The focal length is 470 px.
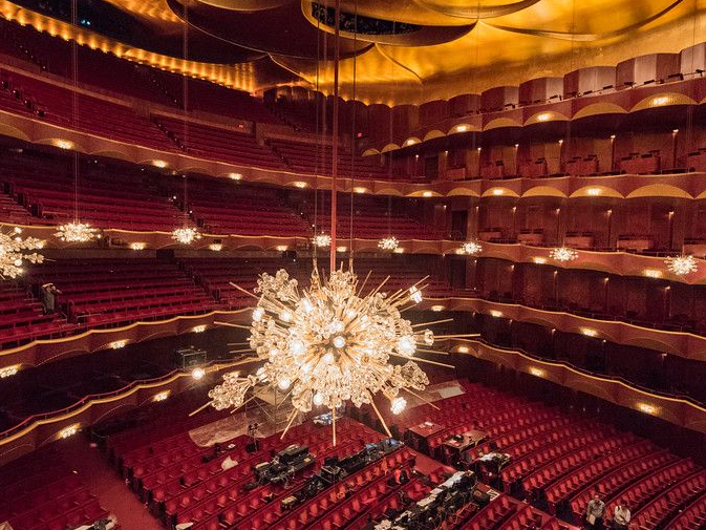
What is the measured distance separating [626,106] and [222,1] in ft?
36.1

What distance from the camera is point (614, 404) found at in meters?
14.2

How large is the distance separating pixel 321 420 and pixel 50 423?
6.17 meters

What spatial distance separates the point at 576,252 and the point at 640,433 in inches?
211

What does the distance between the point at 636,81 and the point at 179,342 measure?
584 inches

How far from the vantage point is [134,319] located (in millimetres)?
10639

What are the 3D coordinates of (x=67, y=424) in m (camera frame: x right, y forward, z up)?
(-5.49, 8.68, -3.06)

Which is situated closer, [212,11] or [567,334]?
[212,11]

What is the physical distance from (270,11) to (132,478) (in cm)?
1200

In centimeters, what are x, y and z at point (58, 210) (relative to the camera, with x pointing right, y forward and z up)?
(-696, 1062, 128)

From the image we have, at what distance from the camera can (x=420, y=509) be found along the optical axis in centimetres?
847

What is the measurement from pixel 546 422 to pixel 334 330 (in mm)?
12009

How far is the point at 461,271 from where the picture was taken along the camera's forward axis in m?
18.4

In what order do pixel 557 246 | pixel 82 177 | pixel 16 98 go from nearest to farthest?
1. pixel 16 98
2. pixel 82 177
3. pixel 557 246

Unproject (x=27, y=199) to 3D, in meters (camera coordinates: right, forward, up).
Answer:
(-7.53, 10.37, 1.50)

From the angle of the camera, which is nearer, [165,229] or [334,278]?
[334,278]

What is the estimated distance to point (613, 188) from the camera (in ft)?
43.6

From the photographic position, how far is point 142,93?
15741 millimetres

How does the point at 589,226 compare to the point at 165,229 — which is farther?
the point at 589,226

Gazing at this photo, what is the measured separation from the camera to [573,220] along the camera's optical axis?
609 inches

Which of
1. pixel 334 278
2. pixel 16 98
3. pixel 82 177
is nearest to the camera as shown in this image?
pixel 334 278

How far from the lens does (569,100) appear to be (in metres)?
14.0

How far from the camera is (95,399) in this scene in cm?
950
